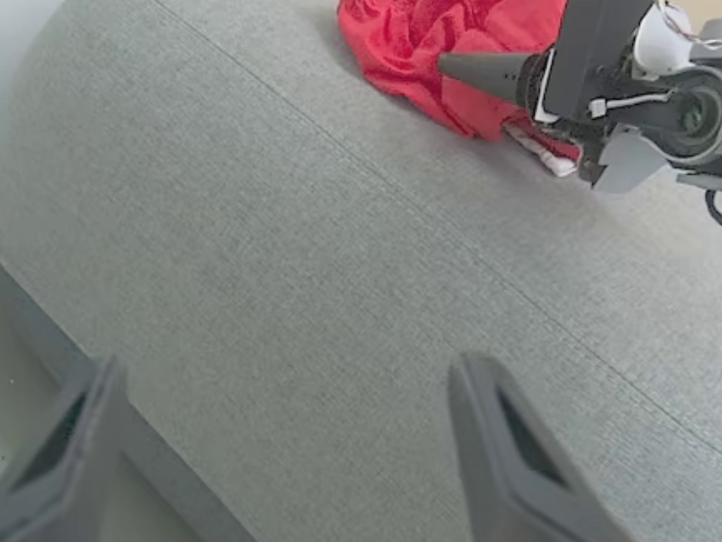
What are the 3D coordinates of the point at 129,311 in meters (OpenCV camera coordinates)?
(-0.146, 0.025, 0.499)

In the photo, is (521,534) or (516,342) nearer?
(521,534)

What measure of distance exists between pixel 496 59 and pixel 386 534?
0.264 metres

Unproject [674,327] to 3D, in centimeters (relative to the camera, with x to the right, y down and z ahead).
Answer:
(16.3, 3.1, 43.8)

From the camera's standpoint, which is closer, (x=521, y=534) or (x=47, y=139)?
(x=521, y=534)

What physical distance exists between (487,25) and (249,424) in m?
0.268

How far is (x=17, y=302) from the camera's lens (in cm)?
57.0

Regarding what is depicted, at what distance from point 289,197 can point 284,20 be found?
0.435 feet

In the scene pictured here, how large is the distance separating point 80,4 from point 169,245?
175mm

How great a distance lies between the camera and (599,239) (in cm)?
46.8

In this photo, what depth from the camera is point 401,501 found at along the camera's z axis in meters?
0.425

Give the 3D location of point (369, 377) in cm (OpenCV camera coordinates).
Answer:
(0.4, 5.7, 42.9)

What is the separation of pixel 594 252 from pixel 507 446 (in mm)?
377

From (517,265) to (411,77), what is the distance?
0.446 ft

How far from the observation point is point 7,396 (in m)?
0.590

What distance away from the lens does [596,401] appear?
402mm

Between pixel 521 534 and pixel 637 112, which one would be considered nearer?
pixel 521 534

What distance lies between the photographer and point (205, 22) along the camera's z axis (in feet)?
1.642

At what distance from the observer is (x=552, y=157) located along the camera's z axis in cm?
49.4

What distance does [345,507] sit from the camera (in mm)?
442

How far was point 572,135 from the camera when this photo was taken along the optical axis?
43.9cm
